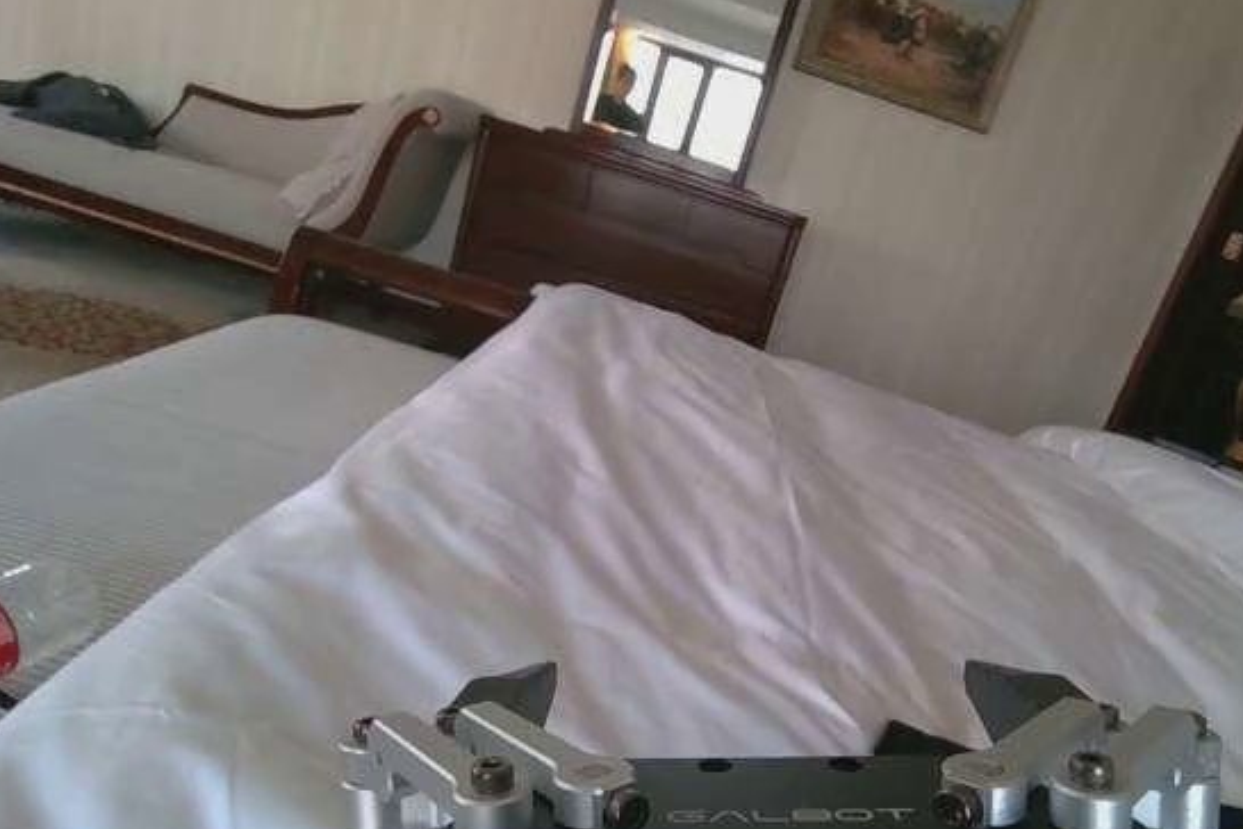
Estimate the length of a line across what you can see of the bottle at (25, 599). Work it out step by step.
True size ≈ 6.5 cm
Opposite edges: (14, 567), (47, 657)
Apparent size = √((47 - 14)² + (657 - 567)²) = 96 px
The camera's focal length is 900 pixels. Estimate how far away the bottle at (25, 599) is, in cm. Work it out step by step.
Distance = focal length × true size / apparent size = 900 × 6.5 / 96 = 60.9 cm
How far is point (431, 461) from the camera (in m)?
0.718
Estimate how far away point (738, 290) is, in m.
3.210
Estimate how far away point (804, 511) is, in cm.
87.6
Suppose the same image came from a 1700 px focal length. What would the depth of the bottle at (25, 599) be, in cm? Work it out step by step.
Distance = focal length × true size / apparent size = 1700 × 6.5 / 96 = 115.1 cm
